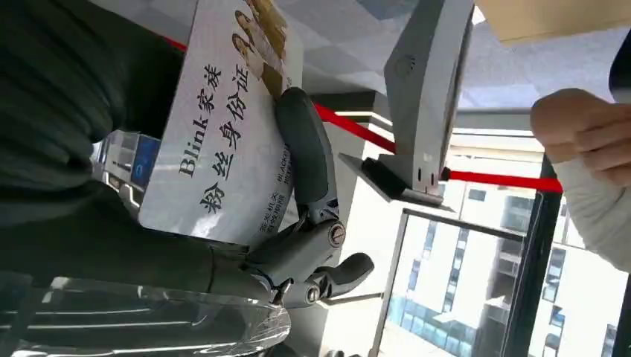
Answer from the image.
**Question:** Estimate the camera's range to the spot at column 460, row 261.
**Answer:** 334.0 centimetres

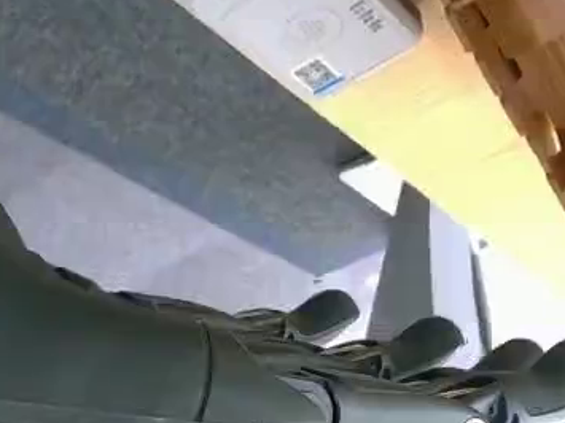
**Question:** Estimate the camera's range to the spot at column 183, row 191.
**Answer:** 195.2 centimetres

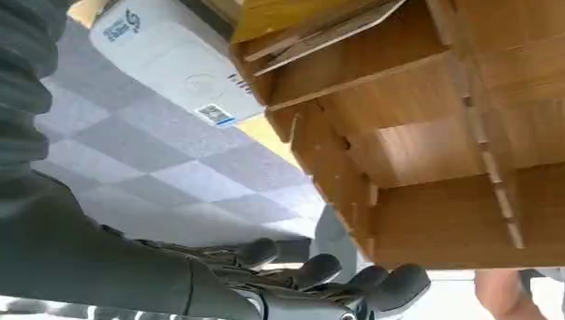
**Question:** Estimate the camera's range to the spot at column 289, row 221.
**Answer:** 316.1 centimetres

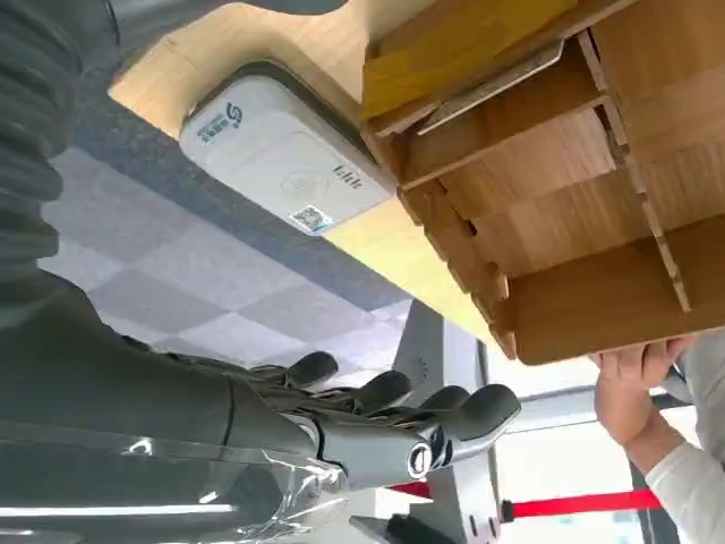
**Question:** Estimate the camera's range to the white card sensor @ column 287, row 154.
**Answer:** 29.7 centimetres

